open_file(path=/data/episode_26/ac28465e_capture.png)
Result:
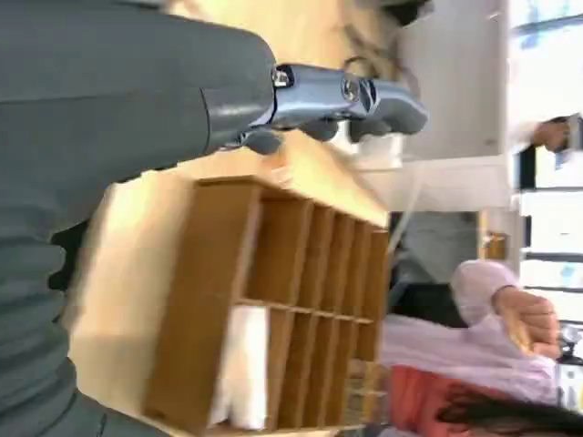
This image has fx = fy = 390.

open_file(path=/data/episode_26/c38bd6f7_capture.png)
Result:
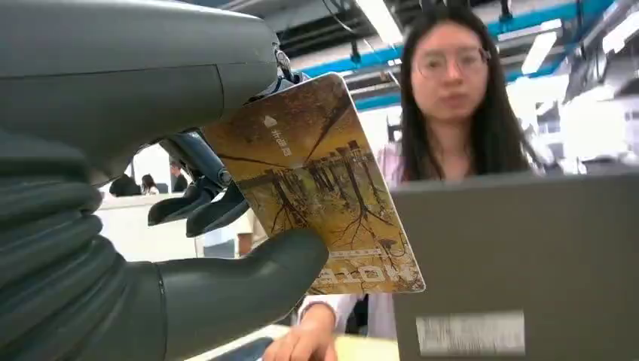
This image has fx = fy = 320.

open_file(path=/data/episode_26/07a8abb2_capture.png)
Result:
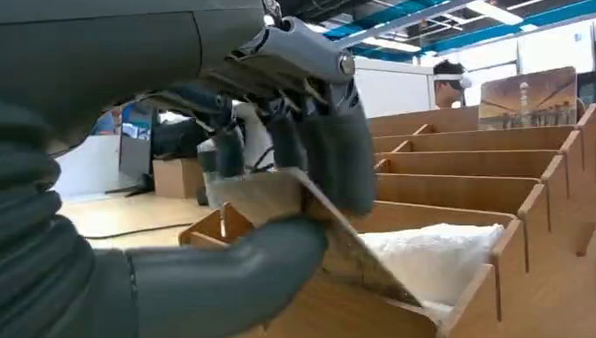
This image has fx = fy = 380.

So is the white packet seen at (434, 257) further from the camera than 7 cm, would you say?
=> yes
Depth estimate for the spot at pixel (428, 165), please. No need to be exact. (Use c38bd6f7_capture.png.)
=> 62 cm
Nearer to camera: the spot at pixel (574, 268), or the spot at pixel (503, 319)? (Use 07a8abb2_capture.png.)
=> the spot at pixel (503, 319)
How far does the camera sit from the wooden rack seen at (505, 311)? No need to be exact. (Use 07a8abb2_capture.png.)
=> 12 cm
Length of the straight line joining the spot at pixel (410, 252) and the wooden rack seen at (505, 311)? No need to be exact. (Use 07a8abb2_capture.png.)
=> 4 cm
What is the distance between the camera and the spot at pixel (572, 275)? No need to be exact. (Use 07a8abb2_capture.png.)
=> 16 cm
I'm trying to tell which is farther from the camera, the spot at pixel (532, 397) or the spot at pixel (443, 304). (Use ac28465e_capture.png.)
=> the spot at pixel (443, 304)
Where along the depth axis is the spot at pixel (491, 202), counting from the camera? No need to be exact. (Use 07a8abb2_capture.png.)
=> 16 cm
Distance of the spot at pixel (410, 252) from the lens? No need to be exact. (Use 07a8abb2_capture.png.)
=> 14 cm
